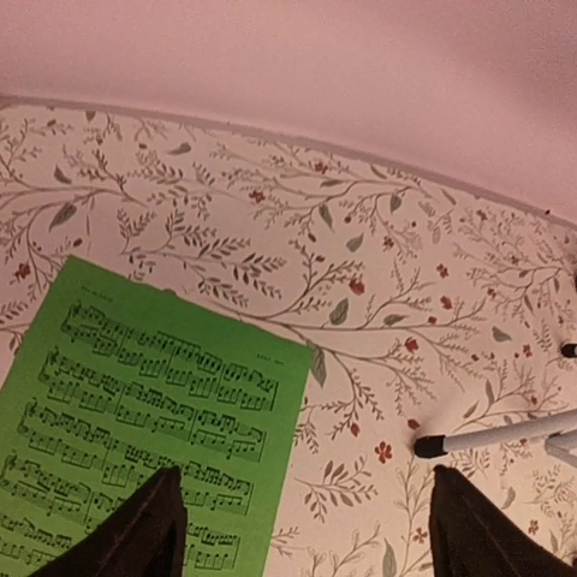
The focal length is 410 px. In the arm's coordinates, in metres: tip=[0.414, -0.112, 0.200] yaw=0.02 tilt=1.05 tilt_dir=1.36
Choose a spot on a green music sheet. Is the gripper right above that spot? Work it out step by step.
Green music sheet: pixel (132, 381)
Spot straight below the gripper: (202, 501)
Offset right in the picture ≈ -0.056 m
Offset up in the picture ≈ 0.077 m
Picture right, in the arm's axes = (cos(yaw), sin(yaw)) = (cos(0.02), sin(0.02)) = (1.000, 0.020)
Picture up, in the arm's axes = (-sin(yaw), cos(yaw)) = (-0.020, 1.000)
Move = offset right * picture right + offset up * picture up = -0.056 * (1.000, 0.020) + 0.077 * (-0.020, 1.000) = (-0.058, 0.076) m
New position = tip + move = (0.414, -0.112) + (-0.058, 0.076) = (0.356, -0.036) m
Distance to move = sqrt((-0.058)^2 + 0.076^2) = 0.096 m
Lined up (within 0.02 m)? 0.096 >= 0.02, so no
